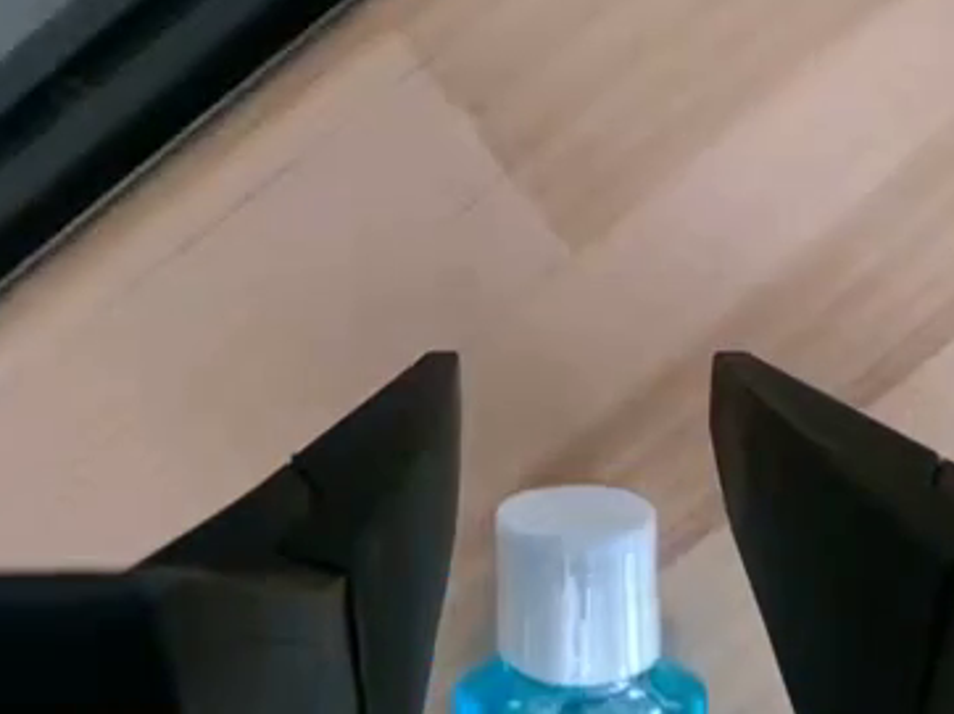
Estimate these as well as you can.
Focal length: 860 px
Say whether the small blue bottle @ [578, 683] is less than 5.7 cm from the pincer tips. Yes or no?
Yes.
